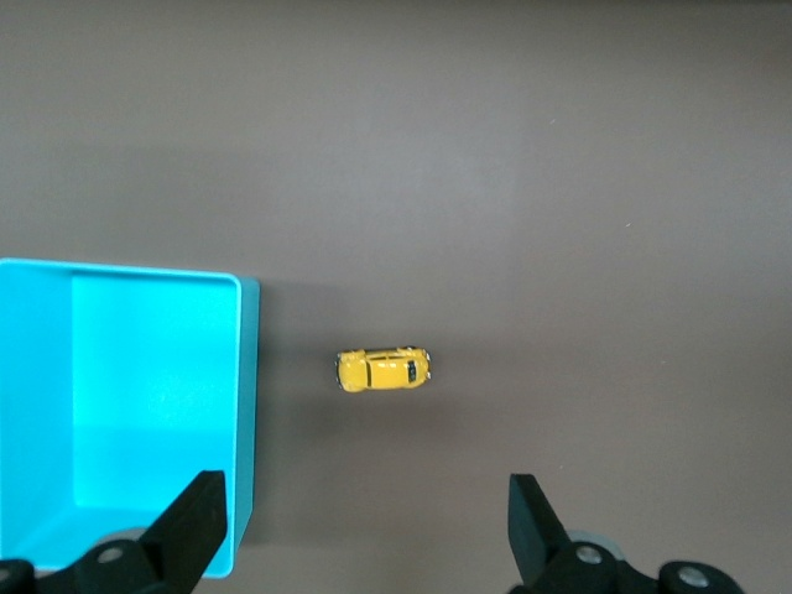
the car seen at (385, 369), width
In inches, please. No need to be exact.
About 2 inches across.
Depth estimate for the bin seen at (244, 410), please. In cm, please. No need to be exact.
About 52 centimetres from the camera.
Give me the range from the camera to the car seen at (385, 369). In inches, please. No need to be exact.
It's 21 inches away.
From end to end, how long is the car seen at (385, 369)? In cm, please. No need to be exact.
Best guess, 11 centimetres.
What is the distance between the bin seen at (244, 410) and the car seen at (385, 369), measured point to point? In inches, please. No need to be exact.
Close to 6 inches.
